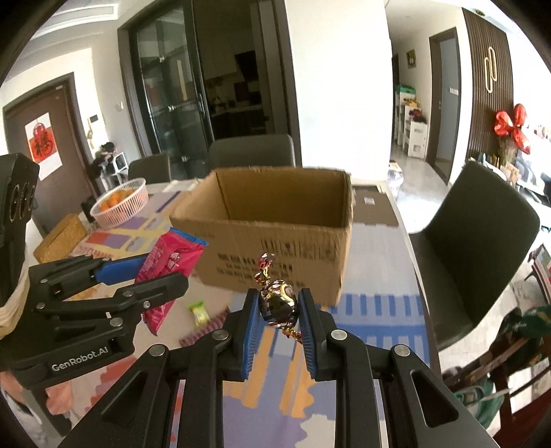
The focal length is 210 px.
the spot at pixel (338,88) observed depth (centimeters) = 100
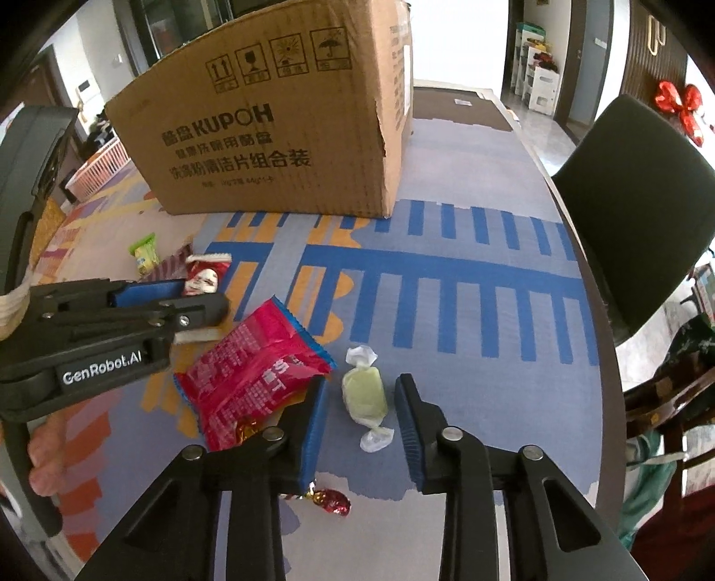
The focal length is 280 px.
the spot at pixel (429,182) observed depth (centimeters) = 21
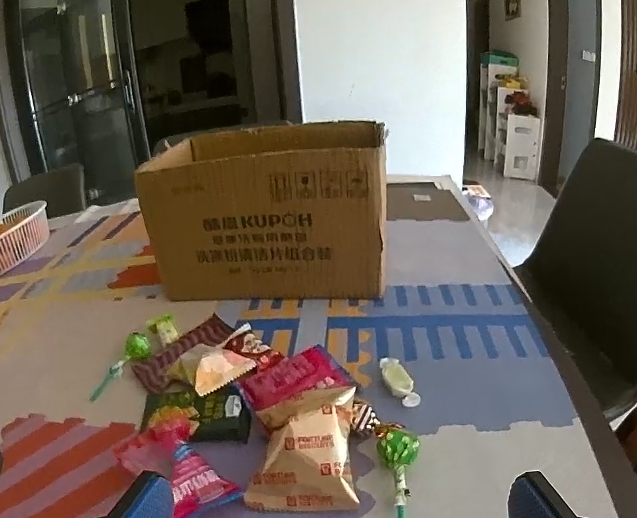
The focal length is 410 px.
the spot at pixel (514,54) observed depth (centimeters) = 349
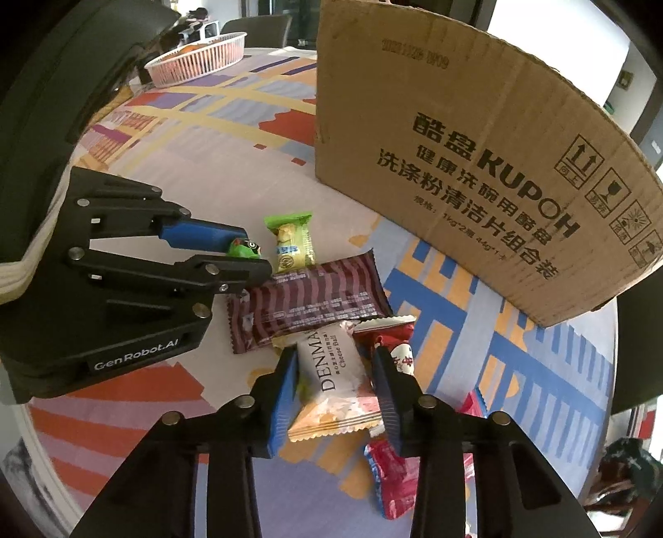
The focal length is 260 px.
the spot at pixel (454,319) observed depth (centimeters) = 16
